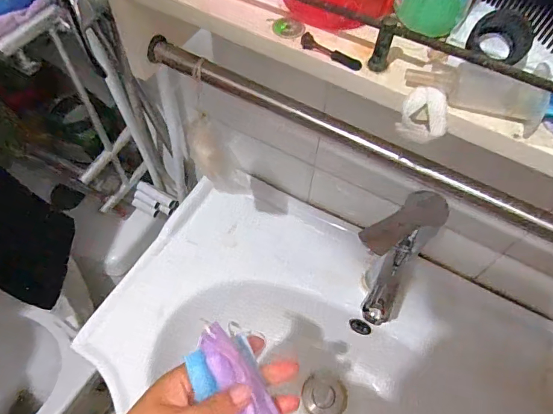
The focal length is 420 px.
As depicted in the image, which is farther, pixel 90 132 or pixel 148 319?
pixel 90 132

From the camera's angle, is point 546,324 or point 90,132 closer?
point 546,324

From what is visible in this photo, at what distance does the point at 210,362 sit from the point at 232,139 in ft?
1.19

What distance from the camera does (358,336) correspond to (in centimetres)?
63.0

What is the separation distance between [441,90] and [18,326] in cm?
123.3

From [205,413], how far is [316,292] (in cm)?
34.7

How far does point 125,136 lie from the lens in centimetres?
73.9

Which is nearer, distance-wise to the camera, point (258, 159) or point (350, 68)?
point (350, 68)

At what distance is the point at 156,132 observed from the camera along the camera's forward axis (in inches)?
27.58

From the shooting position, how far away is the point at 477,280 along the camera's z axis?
0.56 meters

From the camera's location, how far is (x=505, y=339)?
0.57 meters

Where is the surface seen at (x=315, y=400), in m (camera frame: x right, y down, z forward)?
(0.058, 0.288, 0.628)

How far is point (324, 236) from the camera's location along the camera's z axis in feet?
2.06

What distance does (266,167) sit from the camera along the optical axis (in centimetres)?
62.2

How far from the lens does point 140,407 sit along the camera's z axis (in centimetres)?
30.5

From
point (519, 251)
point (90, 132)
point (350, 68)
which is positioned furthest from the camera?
point (90, 132)

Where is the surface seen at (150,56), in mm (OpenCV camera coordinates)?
(-113, -134, 377)

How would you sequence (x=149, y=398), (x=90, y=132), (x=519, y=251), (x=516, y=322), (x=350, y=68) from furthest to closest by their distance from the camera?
(x=90, y=132), (x=516, y=322), (x=519, y=251), (x=149, y=398), (x=350, y=68)

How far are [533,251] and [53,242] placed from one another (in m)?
0.70

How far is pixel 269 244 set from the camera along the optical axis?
2.050 ft

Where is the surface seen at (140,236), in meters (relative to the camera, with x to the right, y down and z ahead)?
(-0.280, 0.060, 0.867)

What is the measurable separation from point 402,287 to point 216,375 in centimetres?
33.9

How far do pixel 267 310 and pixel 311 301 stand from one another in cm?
6.7
